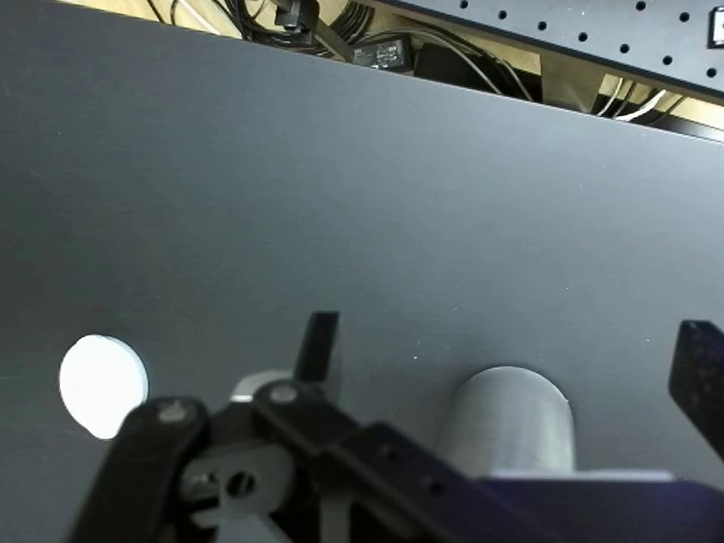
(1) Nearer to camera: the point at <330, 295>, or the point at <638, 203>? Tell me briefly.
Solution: The point at <638, 203> is nearer.
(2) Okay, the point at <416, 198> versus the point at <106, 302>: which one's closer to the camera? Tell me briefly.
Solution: The closer one is the point at <416, 198>.
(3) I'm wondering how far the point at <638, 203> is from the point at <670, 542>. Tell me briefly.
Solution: It comes to 40.5 centimeters.
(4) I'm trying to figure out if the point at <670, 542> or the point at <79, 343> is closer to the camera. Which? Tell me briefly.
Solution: The point at <670, 542> is closest.
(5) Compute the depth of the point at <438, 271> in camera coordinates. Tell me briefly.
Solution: Depth: 49.3 centimeters.
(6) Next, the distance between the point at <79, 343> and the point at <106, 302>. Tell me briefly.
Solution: 4.4 centimeters
